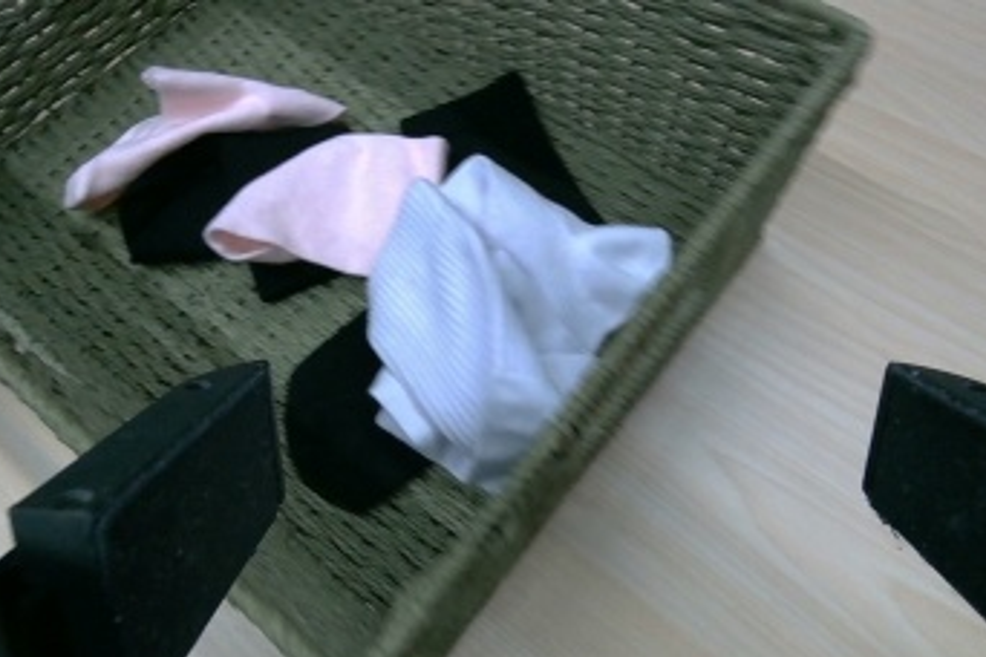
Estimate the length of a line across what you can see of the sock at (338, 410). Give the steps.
Real span ≈ 7.7 cm
Edge pixels: (314, 354), (378, 503)
Span in the image = √((378 - 314)² + (503 - 354)²) = 162 px
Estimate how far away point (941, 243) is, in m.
0.308
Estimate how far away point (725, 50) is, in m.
0.246
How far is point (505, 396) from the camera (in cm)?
23.6
